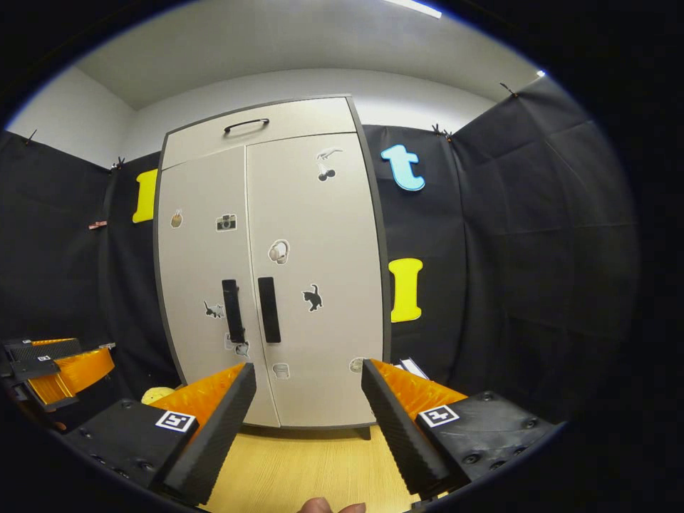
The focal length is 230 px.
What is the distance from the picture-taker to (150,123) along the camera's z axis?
2.912 ft

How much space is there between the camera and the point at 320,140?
460 millimetres

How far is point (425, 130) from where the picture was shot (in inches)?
43.63

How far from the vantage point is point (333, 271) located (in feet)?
1.44

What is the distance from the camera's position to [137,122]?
0.87m

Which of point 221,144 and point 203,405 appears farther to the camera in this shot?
point 221,144

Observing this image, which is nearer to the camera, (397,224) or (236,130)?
(236,130)

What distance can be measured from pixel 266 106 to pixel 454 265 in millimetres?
1069

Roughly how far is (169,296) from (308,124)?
0.57 metres

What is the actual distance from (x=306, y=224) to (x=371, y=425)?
574 millimetres

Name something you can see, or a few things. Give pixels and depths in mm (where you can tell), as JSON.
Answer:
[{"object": "beige shoe cabinet", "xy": [272, 271], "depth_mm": 430}, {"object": "wooden floor", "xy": [301, 470]}]

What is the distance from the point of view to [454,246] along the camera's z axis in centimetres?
105.3

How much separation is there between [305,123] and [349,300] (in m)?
0.47

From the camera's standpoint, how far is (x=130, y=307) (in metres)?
0.77

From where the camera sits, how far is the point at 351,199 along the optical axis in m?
0.45

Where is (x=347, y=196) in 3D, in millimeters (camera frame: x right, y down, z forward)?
(14, -139, 453)

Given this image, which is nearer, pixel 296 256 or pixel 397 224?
pixel 296 256

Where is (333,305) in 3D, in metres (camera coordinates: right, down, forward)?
(-0.016, 0.108, 0.436)
